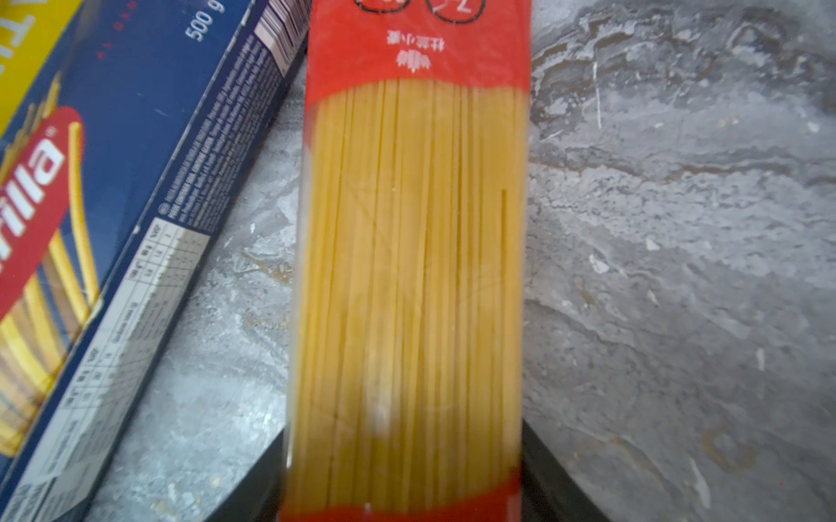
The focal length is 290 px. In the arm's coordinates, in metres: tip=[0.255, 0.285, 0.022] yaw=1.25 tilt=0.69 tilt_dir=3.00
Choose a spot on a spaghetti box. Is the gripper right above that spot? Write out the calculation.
Spaghetti box: at (143, 89)
Where the gripper would land: (394, 422)
Offset right in the image: about -0.075 m
Offset up in the image: about 0.097 m
Image right, in the arm's axes = (cos(yaw), sin(yaw)) = (cos(1.25), sin(1.25)) = (0.315, 0.949)
Image up, in the arm's axes = (-sin(yaw), cos(yaw)) = (-0.949, 0.315)
Move = offset right * image right + offset up * image up = -0.075 * (0.315, 0.949) + 0.097 * (-0.949, 0.315) = (-0.116, -0.041) m
New position = tip + move = (0.255, 0.285) + (-0.116, -0.041) = (0.139, 0.244) m
Length of the move = sqrt((-0.116)^2 + (-0.041)^2) = 0.123 m
Lined up (within 0.02 m)? 0.123 >= 0.02, so no
